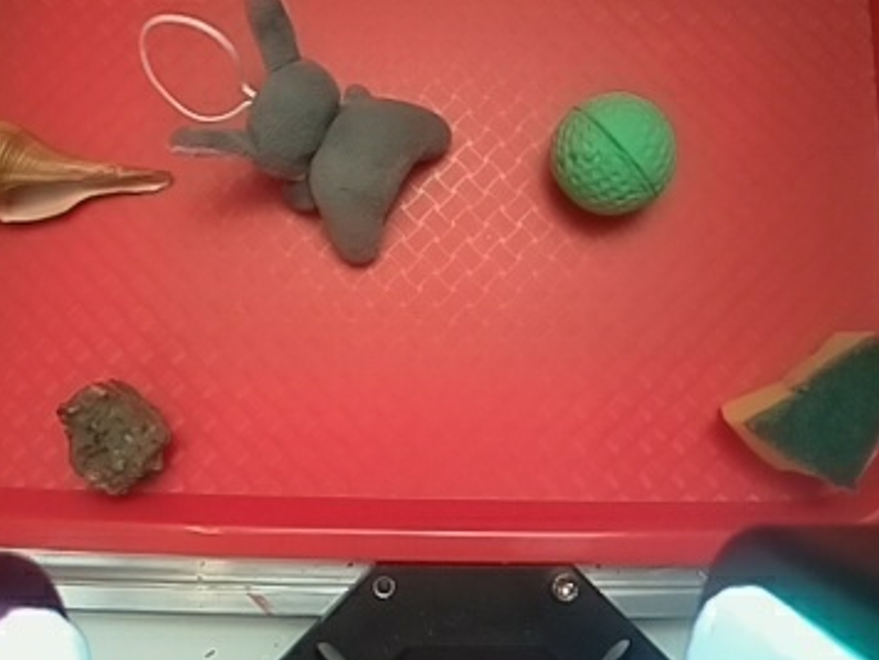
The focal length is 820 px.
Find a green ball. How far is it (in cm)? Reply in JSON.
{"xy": [613, 154], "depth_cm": 28.8}
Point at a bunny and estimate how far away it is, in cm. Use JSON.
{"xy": [324, 144], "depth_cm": 29.6}
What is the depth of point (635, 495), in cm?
30.0
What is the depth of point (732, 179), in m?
0.310
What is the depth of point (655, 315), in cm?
30.7
